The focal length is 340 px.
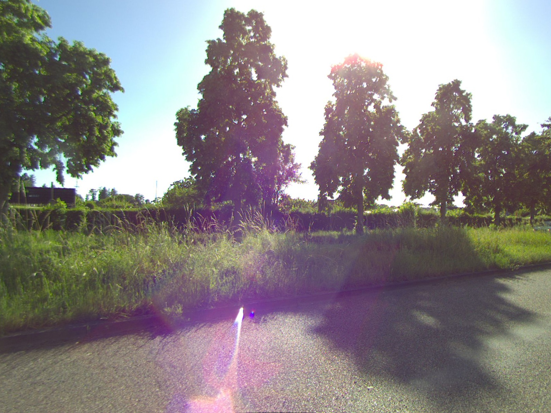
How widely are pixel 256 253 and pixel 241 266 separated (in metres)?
0.93

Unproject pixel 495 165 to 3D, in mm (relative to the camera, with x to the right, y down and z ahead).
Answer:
(28198, -5051, 43086)

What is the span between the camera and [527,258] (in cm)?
986

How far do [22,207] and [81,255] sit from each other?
18.8 metres

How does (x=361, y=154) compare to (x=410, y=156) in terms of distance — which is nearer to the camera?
(x=361, y=154)

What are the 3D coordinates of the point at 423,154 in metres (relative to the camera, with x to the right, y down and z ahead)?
(15.41, -5.18, 35.14)

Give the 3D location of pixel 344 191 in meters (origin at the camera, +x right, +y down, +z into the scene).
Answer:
(5.91, -1.24, 28.91)

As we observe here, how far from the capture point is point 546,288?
6923 mm

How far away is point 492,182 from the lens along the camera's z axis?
41.0 meters

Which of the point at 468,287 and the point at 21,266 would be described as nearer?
the point at 21,266

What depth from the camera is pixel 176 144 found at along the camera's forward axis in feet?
72.8

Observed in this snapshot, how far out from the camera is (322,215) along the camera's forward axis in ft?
102

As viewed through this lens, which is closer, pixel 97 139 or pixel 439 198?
pixel 97 139

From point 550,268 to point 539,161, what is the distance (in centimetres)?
1539

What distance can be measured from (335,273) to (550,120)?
21.6 meters

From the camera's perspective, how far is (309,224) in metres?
30.3

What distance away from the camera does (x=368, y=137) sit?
26.1 metres

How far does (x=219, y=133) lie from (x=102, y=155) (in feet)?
23.3

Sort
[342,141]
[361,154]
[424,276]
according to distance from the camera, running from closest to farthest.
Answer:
1. [424,276]
2. [361,154]
3. [342,141]

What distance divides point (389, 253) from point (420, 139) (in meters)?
31.8

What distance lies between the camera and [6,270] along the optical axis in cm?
468

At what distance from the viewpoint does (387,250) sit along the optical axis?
845 centimetres

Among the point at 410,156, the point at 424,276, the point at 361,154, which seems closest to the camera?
the point at 424,276
